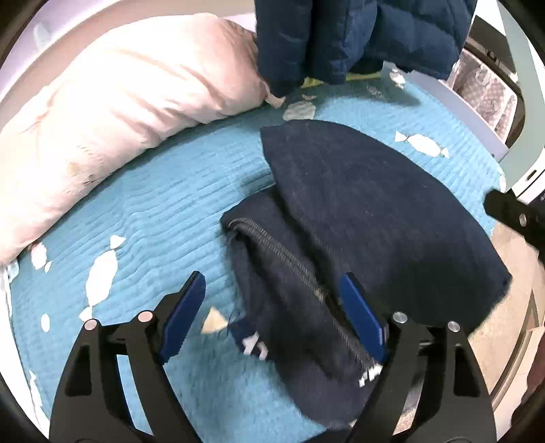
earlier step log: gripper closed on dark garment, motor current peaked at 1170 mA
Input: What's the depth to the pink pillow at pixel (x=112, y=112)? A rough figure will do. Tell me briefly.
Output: Looks like 23 centimetres.
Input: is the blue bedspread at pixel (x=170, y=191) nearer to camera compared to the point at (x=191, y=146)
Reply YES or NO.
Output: YES
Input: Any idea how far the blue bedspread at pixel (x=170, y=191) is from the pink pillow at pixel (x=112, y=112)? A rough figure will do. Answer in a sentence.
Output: They're about 18 centimetres apart.
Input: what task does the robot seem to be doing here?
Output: folding or tidying clothes on a bed
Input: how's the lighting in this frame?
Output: bright and fairly even
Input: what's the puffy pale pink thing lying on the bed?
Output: It's a pillow.
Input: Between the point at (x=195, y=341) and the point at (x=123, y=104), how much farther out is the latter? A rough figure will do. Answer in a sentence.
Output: I'd say 6 centimetres.
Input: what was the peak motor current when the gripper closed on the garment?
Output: The motor current peaked at 1170 mA.
